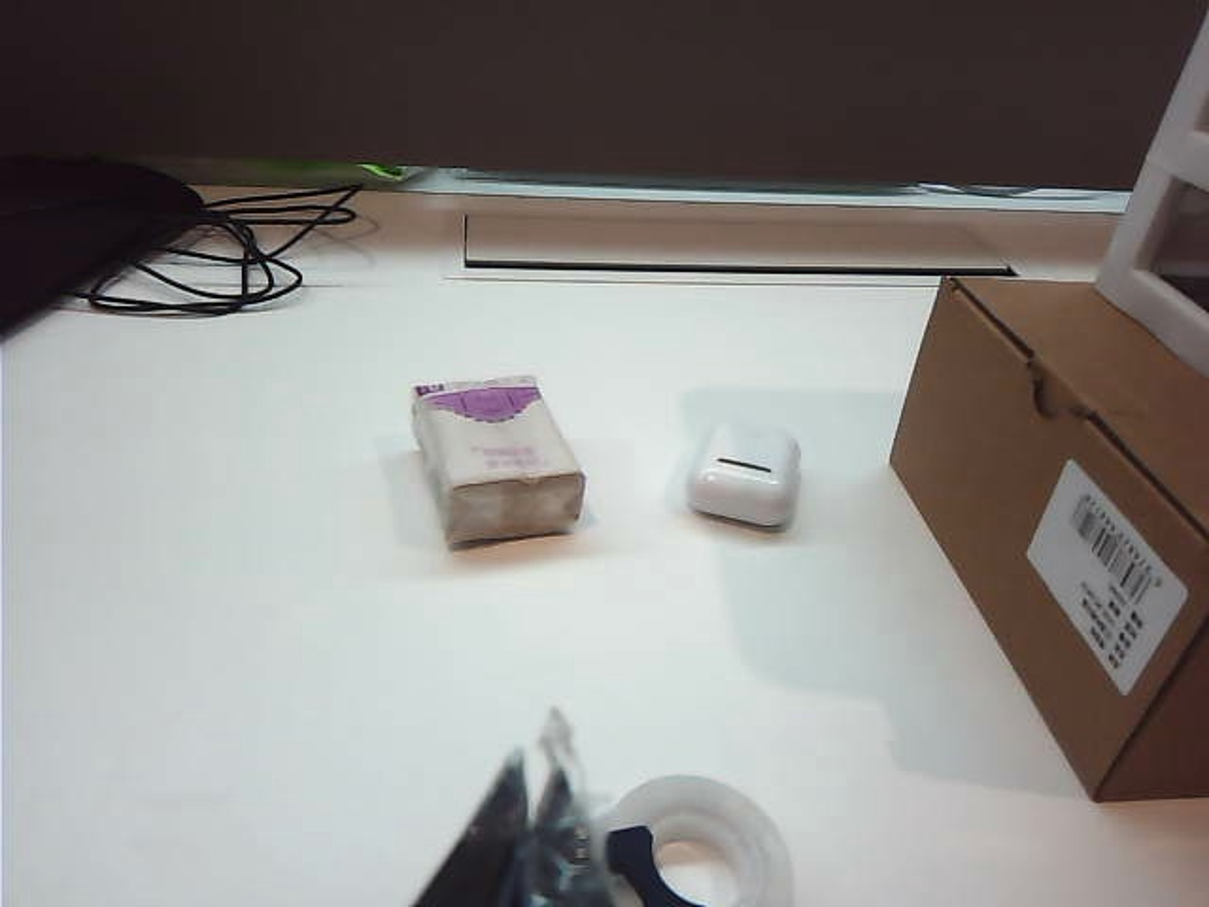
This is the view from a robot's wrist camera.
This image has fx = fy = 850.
[request] In three-dimensional space, how far apart are the table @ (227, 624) and the purple-labelled block @ (493, 458)? Give it in inches.
[reply] 4.1
[request] Between the white case and the table, what's closest to the camera?
[reply] table
[request] need width of the purple-labelled block
Give it in inches.
[reply] 2.2
